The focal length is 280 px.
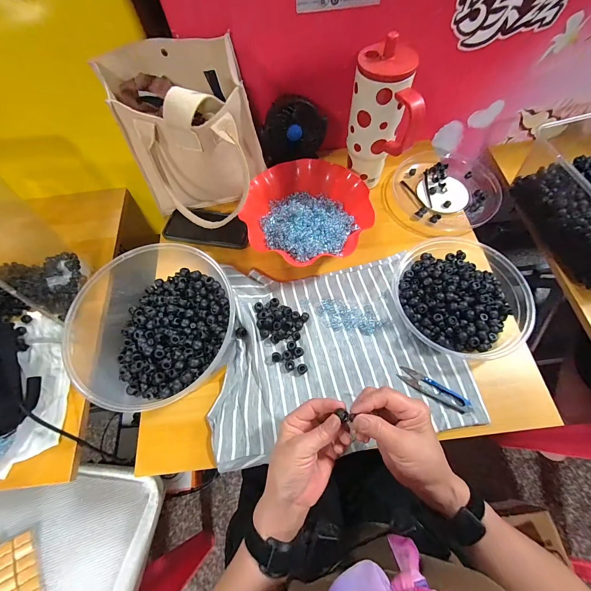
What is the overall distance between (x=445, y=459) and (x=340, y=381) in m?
0.161

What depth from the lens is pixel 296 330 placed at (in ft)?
1.476

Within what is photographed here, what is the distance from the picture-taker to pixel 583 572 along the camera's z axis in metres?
0.680

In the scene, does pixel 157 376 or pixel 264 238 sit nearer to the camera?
pixel 157 376

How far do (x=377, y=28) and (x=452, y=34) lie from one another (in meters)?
0.132

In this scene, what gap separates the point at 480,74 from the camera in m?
0.526

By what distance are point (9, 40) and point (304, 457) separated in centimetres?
88.9

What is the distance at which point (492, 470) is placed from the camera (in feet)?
2.663

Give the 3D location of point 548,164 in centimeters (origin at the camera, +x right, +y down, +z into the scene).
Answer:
(50.4, -26.1, 55.7)

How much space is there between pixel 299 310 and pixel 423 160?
1.400ft

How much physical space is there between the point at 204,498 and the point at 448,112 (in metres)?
1.173

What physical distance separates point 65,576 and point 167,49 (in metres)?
0.922

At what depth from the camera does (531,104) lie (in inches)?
23.47

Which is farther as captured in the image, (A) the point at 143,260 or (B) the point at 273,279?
(A) the point at 143,260

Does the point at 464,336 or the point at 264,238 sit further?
the point at 264,238

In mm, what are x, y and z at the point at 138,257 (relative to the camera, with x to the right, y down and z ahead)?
(-353, -86, 627)

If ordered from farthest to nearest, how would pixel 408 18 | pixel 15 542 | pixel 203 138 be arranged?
pixel 15 542
pixel 408 18
pixel 203 138

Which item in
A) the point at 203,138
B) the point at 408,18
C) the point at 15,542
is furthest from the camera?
the point at 15,542

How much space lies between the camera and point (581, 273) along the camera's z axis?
1.608 feet

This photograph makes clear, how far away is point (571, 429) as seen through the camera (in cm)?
58.9

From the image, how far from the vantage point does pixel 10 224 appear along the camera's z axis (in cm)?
62.2

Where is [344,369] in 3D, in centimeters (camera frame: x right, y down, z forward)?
(7.6, 11.3, 42.7)

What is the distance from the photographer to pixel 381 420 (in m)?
0.302
